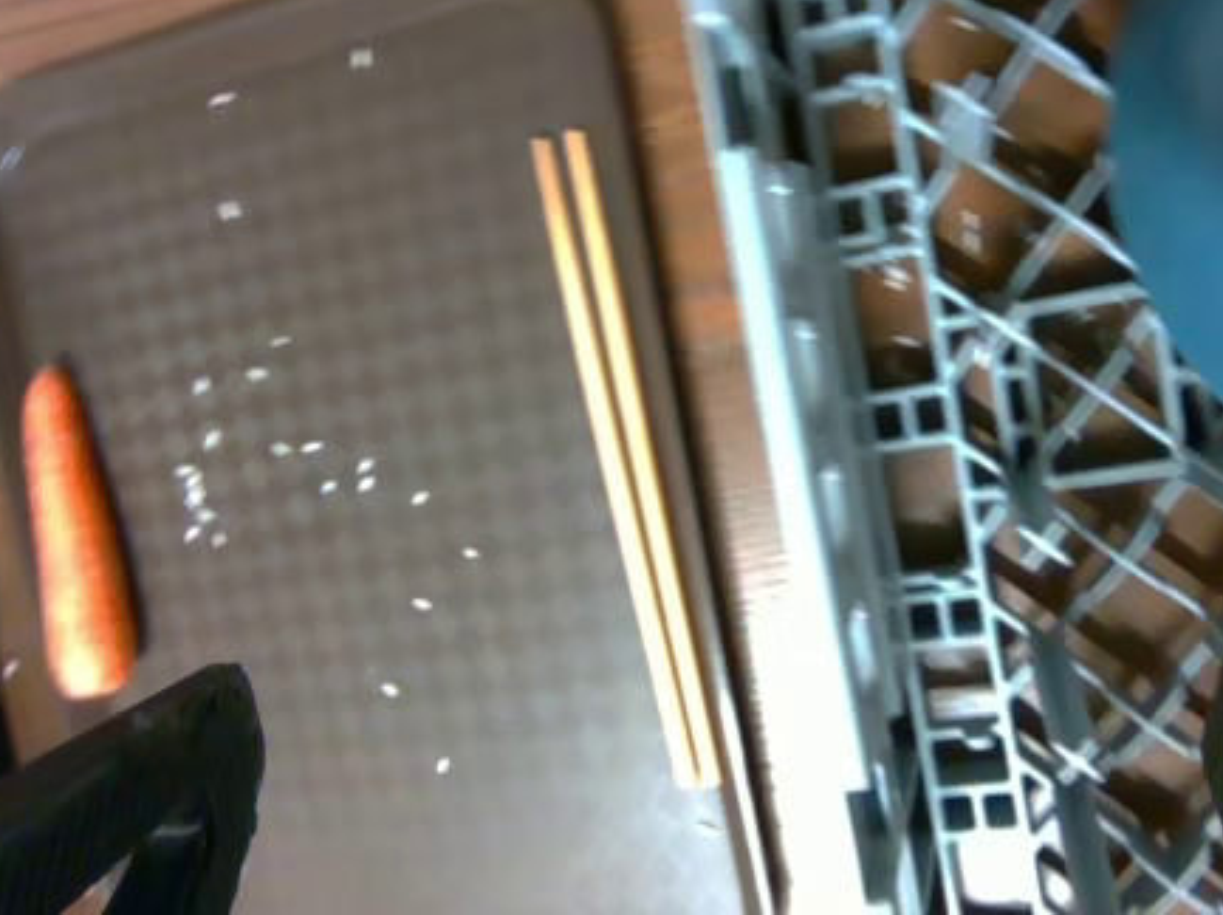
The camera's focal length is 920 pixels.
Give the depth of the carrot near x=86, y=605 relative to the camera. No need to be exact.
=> About 15 in.
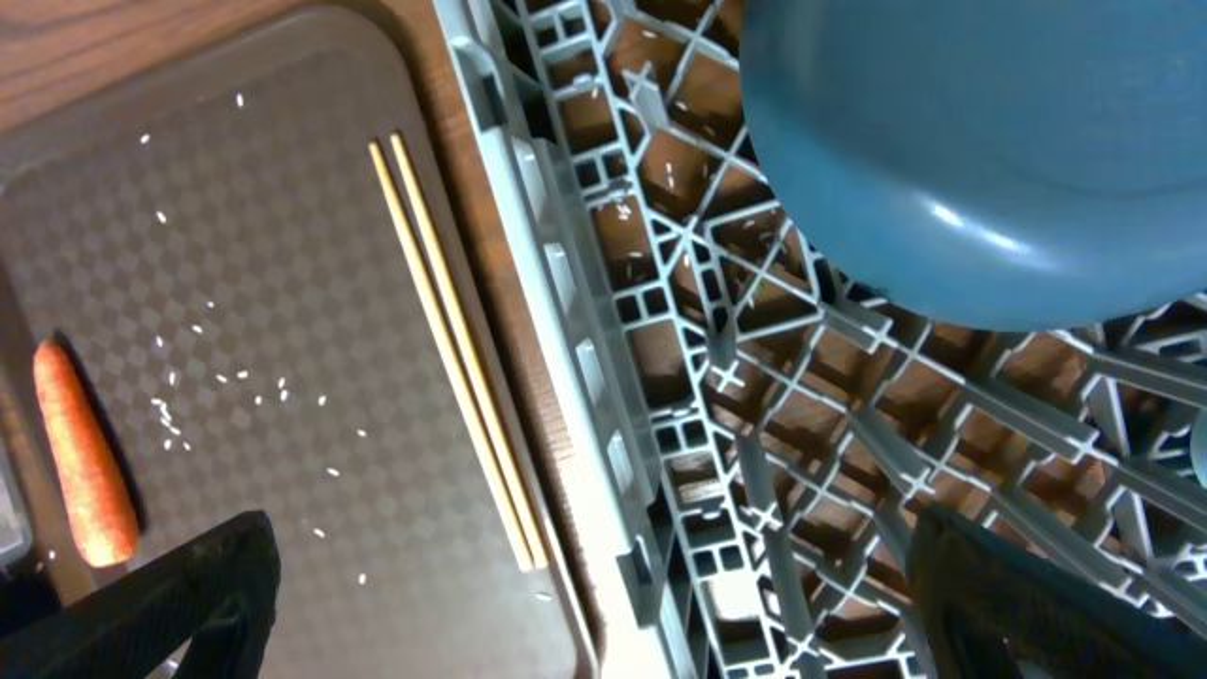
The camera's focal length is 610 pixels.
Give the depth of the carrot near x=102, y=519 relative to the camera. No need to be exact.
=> About 14 in.
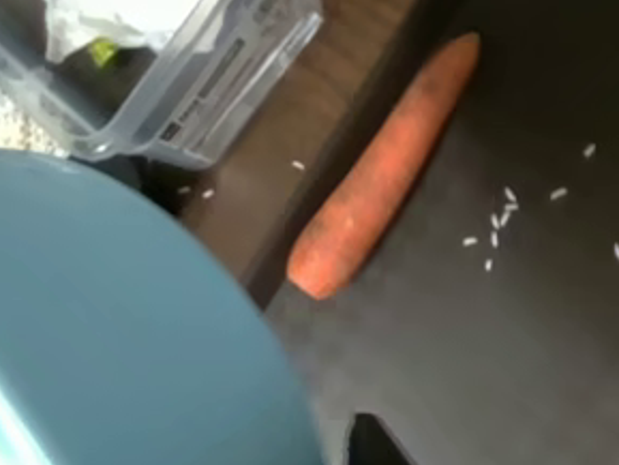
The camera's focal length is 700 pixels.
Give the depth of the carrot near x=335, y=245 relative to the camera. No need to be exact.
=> About 12 in.
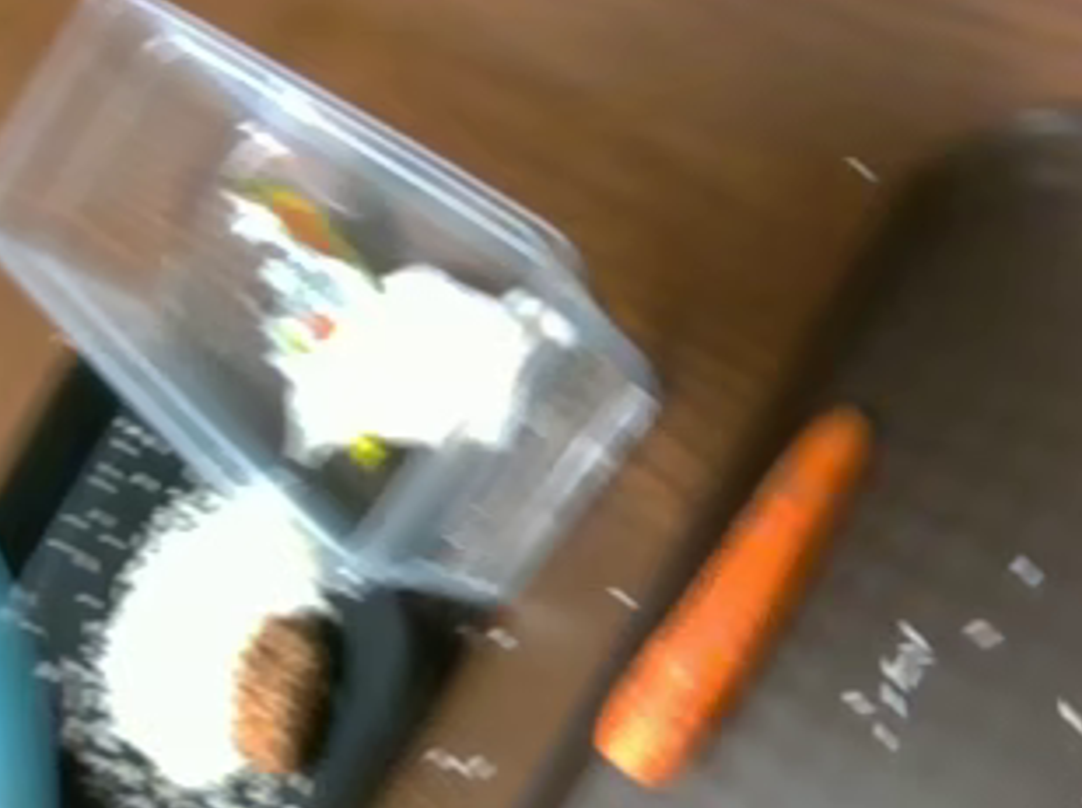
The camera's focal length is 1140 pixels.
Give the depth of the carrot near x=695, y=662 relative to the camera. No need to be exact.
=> About 14 in.
